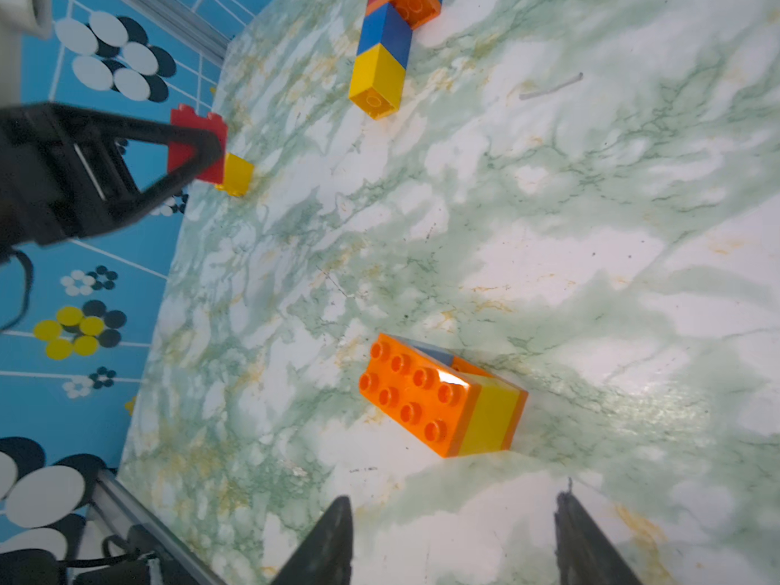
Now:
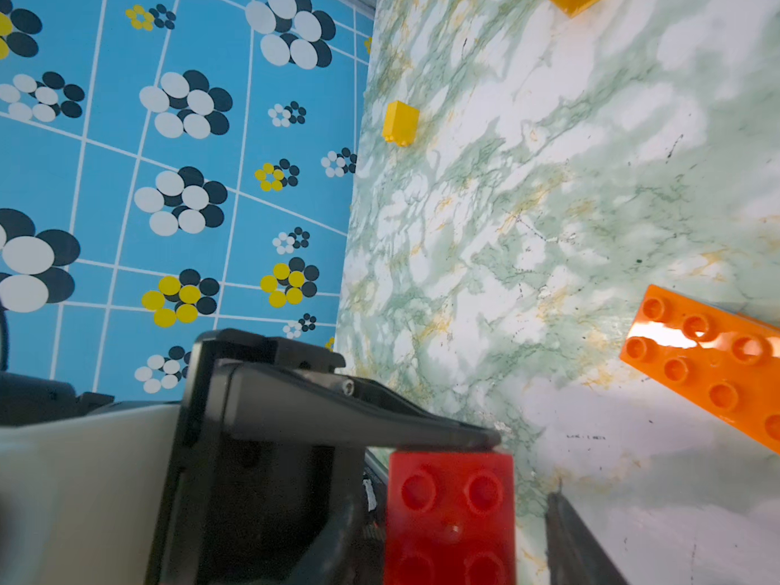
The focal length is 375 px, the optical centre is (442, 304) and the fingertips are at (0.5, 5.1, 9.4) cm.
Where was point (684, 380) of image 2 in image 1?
[389, 404]
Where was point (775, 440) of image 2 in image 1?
[429, 441]
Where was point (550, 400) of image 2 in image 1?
[340, 439]
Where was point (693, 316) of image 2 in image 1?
[396, 355]
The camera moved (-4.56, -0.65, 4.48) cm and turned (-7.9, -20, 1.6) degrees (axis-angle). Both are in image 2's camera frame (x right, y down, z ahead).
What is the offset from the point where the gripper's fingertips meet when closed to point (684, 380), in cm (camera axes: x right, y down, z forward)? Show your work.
Same point in image 1: (389, 404)
Lens distortion: small
Corrected for the turn = (389, 404) rotated by (7.9, 20, -1.6) degrees = (523, 350)
Parallax in x = 523 - 684 = -161 px
Pixels from centre = 523 - 442 = 81 px
Depth = (focal length * move right - pixels from centre * move ahead) / parallax = (375 * (-4.56) - 81 * 4.48) / (-161) = (-1710 - 362.88) / (-161) = -2072.88 / (-161) = 12.9 cm
Right of the camera = (x - centre x) * depth / focal length = (684 - 442) * 12.9 / 375 = 8.3 cm
Down from the camera = (y - centre y) * depth / focal length = (380 - 304) * 12.9 / 375 = 2.6 cm
From the fingertips = (right, down, depth) - fingertips = (8.3, 2.6, 12.9) - (0.5, 5.1, 9.4) = (7.8, -2.5, 3.5) cm
Between the fingers? no
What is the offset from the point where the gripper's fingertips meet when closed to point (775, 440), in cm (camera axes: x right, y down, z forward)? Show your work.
Same point in image 1: (429, 441)
Lens distortion: small
Corrected for the turn = (429, 441) rotated by (7.9, 20, -1.6) degrees = (565, 388)
Parallax in x = 565 - 775 = -210 px
Pixels from centre = 565 - 442 = 123 px
Depth = (focal length * move right - pixels from centre * move ahead) / parallax = (375 * (-4.56) - 123 * 4.48) / (-210) = (-1710 - 551.04) / (-210) = -2261.04 / (-210) = 10.8 cm
Right of the camera ~ 9.6 cm
Down from the camera ~ 3.7 cm
From the fingertips = (right, down, depth) - fingertips = (9.6, 3.7, 10.8) - (0.5, 5.1, 9.4) = (9.1, -1.4, 1.4) cm
Between the fingers? no
